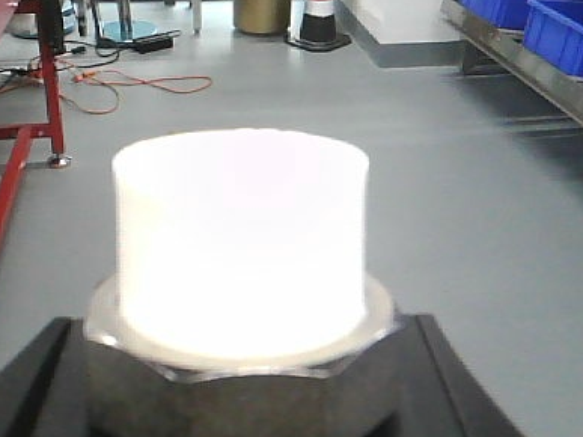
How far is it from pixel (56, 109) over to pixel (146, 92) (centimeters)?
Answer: Approximately 61.2 centimeters
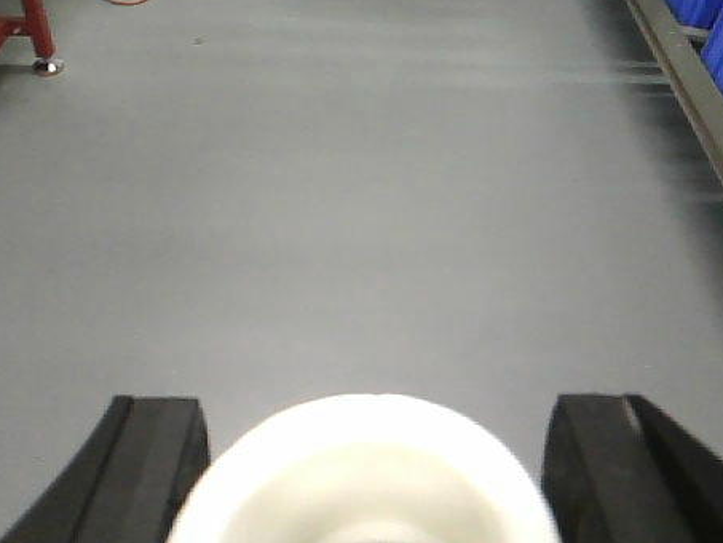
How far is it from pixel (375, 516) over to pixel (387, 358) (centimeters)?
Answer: Approximately 136.9 centimeters
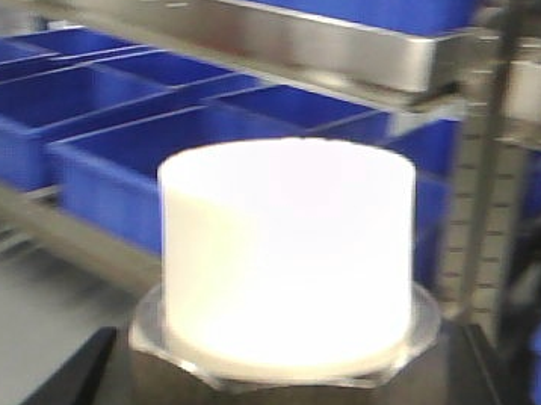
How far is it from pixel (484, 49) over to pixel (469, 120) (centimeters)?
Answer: Approximately 10.8 centimeters
